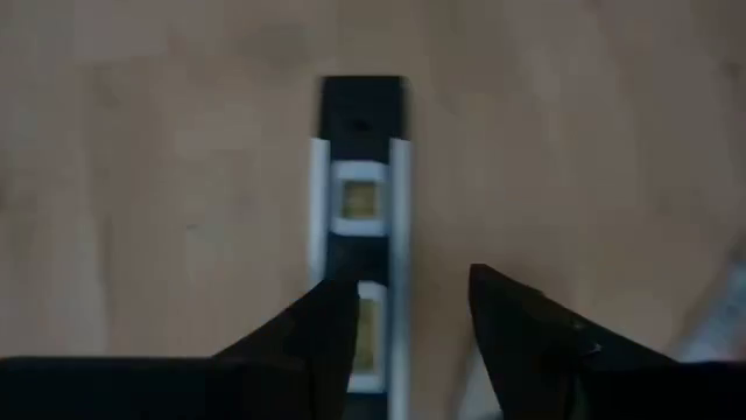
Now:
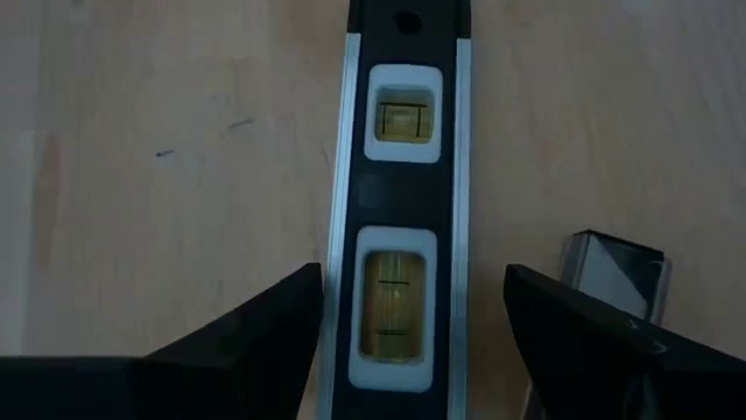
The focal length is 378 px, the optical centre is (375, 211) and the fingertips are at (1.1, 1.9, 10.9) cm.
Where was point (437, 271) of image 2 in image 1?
[386, 312]
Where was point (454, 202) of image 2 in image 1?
[397, 266]
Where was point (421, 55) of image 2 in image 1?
[371, 153]
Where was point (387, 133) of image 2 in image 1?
[349, 213]
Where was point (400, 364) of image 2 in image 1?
[363, 375]
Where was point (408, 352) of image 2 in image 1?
[369, 367]
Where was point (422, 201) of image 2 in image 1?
[375, 265]
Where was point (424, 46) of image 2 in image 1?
[373, 146]
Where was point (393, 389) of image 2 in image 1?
[359, 391]
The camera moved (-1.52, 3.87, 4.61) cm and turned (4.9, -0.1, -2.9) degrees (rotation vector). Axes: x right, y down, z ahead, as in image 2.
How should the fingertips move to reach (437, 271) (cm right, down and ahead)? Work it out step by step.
Same point in image 1: (386, 312)
Lens distortion: small
With the camera's turn undone = (386, 312) rotated by (-4.9, 0.1, 2.9) degrees = (381, 348)
Disparity in y = 348 - 271 = 77 px
Pixels from centre = 348 - 211 = 137 px
Depth = (focal length * move down - pixels from centre * move ahead) / disparity = (378 * 3.87 - 137 * 4.61) / 77 = (1462.86 - 631.57) / 77 = 831.29 / 77 = 10.8 cm
Right of the camera = (x - centre x) * depth / focal length = (437 - 375) * 10.8 / 378 = 1.8 cm
Down from the camera = (y - centre y) * depth / focal length = (271 - 211) * 10.8 / 378 = 1.7 cm
Offset = (right, down, depth) - fingertips = (1.8, 1.7, 10.8) - (1.1, 1.9, 10.9) = (0.7, -0.2, -0.1) cm
Is that point where the fingertips would close? yes
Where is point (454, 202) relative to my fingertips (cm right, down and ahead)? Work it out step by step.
Same point in image 1: (397, 266)
Lens distortion: small
With the camera's turn undone = (397, 266) rotated by (-4.9, 0.1, 2.9) degrees = (394, 301)
Disparity in y = 301 - 202 = 99 px
Pixels from centre = 301 - 211 = 90 px
Depth = (focal length * move down - pixels from centre * move ahead) / disparity = (378 * 3.87 - 90 * 4.61) / 99 = (1462.86 - 414.9) / 99 = 1047.96 / 99 = 10.6 cm
Right of the camera = (x - centre x) * depth / focal length = (454 - 375) * 10.6 / 378 = 2.2 cm
Down from the camera = (y - centre y) * depth / focal length = (202 - 211) * 10.6 / 378 = -0.3 cm
Offset = (right, down, depth) - fingertips = (2.2, -0.3, 10.6) - (1.1, 1.9, 10.9) = (1.1, -2.2, -0.3) cm
Is that point where the fingertips would close? no
